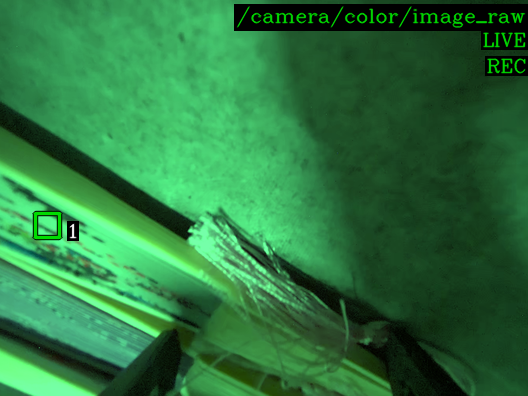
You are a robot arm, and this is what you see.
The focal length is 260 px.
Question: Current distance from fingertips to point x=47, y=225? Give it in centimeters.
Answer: Around 8.6 centimetres.

